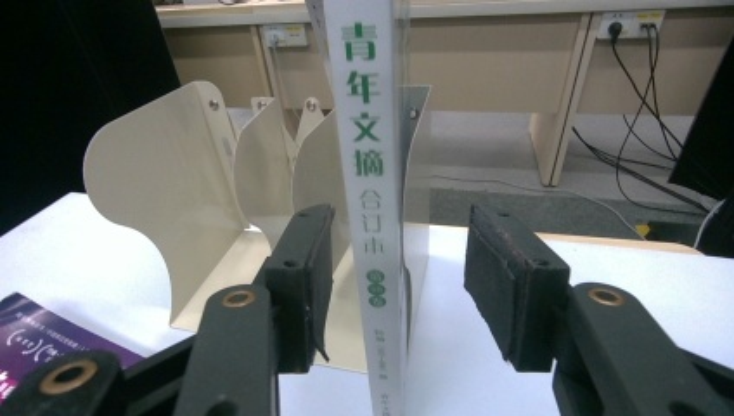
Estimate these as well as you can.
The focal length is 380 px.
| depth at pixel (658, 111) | 1.31 m. |
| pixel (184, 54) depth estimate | 1.57 m. |
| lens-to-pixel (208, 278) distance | 0.37 m. |
